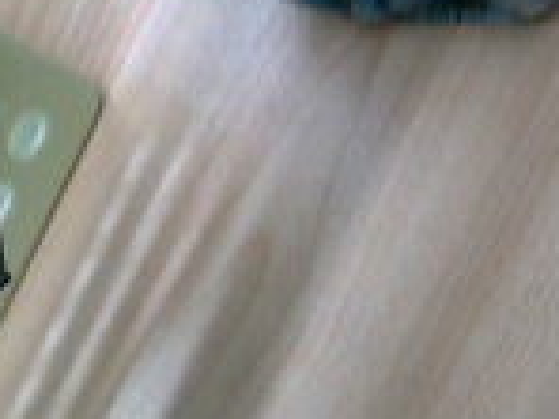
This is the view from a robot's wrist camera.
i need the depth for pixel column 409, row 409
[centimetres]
15.1 cm
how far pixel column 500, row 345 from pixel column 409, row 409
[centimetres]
2.0 cm
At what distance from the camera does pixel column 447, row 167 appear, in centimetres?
15.2 cm
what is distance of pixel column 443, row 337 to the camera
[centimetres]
15.0 cm
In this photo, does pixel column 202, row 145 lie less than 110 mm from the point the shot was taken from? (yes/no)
No
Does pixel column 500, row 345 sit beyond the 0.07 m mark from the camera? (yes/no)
Yes
